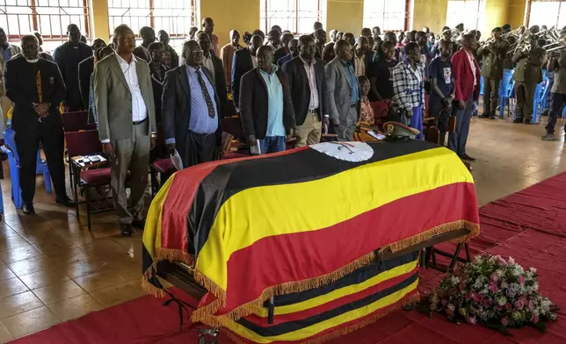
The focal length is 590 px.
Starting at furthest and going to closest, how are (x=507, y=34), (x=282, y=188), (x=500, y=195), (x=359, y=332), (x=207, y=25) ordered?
(x=507, y=34)
(x=207, y=25)
(x=500, y=195)
(x=359, y=332)
(x=282, y=188)

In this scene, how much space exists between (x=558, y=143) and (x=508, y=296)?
7068 millimetres

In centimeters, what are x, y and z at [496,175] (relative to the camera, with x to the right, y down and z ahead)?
(288, 5, 802)

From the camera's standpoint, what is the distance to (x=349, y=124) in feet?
23.7

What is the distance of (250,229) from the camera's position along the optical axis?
10.2 ft

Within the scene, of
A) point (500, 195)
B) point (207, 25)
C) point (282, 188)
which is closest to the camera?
point (282, 188)

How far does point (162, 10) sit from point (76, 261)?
9.33 m

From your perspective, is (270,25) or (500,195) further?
(270,25)

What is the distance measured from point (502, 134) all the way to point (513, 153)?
5.04 ft

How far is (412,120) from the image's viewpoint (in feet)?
26.0

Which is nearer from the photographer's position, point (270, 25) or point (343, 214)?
point (343, 214)

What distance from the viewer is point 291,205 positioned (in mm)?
3285

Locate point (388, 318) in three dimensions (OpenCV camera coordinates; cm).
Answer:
(73, 102, 415)

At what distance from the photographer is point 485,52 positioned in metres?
12.6

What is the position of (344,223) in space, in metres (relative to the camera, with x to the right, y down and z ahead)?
(0.36, 0.30, 3.49)

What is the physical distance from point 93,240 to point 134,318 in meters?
1.70

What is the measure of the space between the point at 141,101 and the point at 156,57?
1.66 m

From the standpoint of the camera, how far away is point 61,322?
4070mm

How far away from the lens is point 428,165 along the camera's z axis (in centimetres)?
403

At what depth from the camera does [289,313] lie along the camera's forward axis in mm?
3500

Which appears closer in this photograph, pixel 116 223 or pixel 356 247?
pixel 356 247

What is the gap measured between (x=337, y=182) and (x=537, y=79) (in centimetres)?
948

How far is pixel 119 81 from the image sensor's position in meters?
5.33
